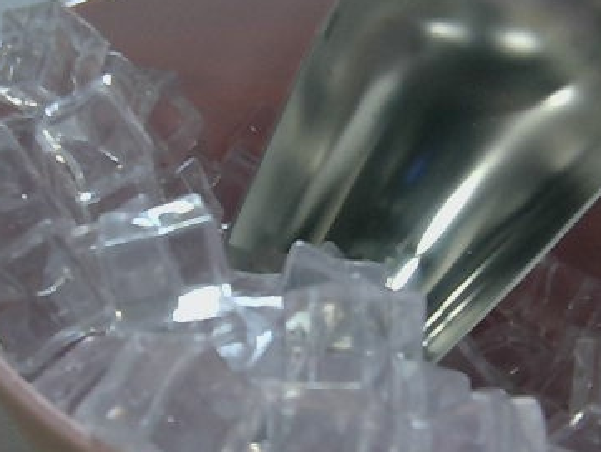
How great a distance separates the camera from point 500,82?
21.3cm

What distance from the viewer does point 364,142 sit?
0.22 m

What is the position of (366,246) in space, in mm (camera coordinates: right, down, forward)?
(18, 6, 219)

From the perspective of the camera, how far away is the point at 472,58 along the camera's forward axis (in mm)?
215

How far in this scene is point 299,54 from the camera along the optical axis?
0.27 metres

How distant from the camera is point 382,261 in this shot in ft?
0.71

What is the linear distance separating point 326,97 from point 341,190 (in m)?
0.03

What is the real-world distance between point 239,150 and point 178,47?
1.58 inches

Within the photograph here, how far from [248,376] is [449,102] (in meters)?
0.10

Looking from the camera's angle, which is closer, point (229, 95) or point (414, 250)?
point (414, 250)

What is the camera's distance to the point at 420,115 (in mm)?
218

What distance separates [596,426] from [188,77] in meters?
0.16

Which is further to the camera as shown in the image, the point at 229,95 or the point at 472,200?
the point at 229,95

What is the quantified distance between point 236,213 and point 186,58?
0.179 feet

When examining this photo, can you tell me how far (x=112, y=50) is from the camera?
0.23 metres

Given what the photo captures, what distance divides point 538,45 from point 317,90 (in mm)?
61

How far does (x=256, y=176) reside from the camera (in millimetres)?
236

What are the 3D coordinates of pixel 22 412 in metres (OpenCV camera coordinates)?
(-0.049, 0.033, 0.131)

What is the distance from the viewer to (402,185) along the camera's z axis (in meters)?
0.22

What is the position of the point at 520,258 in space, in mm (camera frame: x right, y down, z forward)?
(57, 9, 204)
